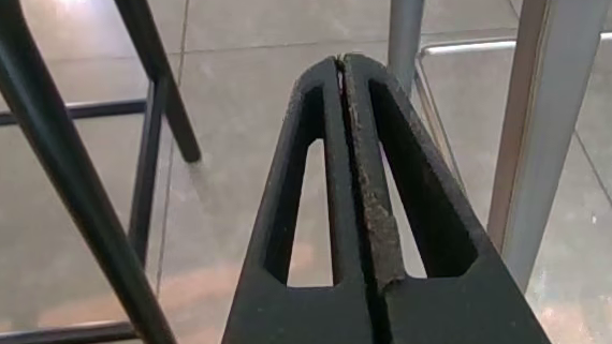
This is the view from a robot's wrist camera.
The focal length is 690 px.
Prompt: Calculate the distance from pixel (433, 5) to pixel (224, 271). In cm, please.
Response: 69.1 cm.

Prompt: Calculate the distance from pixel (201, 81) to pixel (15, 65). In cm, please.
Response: 68.9 cm.

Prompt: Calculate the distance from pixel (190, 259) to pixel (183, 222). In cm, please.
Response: 6.7 cm.

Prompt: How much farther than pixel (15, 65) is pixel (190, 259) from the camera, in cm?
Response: 44.1 cm.

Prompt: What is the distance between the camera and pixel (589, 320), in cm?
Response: 85.6 cm.

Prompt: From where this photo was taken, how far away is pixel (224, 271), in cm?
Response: 92.6 cm.

